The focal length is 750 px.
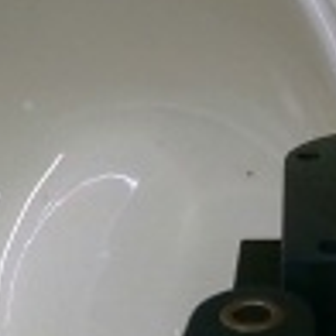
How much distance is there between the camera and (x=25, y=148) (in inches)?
6.07

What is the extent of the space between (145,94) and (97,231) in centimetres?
3.0

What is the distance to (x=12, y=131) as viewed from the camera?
15.3cm

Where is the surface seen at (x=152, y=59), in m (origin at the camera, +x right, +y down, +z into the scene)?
(-0.002, -0.019, 0.139)

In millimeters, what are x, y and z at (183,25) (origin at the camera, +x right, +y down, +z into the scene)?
(3, -24, 131)

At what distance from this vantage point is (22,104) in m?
0.150

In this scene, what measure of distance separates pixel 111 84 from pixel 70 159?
1.8cm

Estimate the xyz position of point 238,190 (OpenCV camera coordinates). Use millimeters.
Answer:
(13, 4, 140)

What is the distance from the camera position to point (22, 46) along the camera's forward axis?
5.66 inches

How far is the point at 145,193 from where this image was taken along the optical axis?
0.488 feet

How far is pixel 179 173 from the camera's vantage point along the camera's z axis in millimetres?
145

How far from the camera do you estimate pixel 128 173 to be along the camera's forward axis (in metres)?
0.149

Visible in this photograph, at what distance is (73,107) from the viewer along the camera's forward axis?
0.489 ft

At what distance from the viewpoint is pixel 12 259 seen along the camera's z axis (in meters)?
0.158
